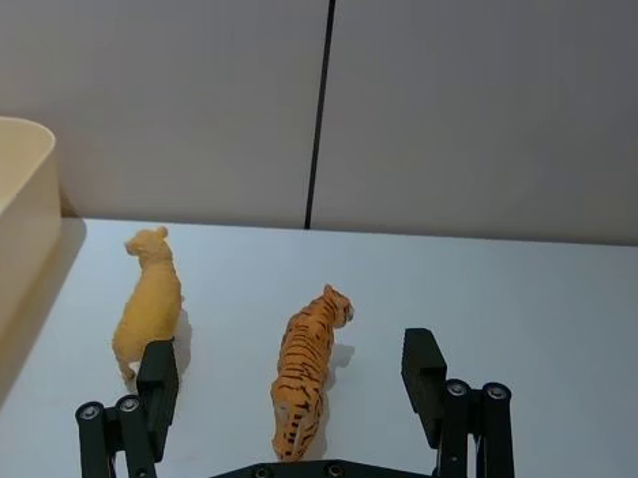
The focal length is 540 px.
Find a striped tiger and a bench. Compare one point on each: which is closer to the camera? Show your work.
Striped tiger: at (301, 367), depth ≈ 24.6 cm
Bench: at (551, 320), depth ≈ 36.9 cm
Comparison: 24.6 < 36.9
Answer: striped tiger
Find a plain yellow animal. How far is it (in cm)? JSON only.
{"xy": [152, 298], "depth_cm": 27.8}
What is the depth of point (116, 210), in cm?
43.4
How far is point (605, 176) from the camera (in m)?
0.417
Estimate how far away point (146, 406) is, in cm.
15.8
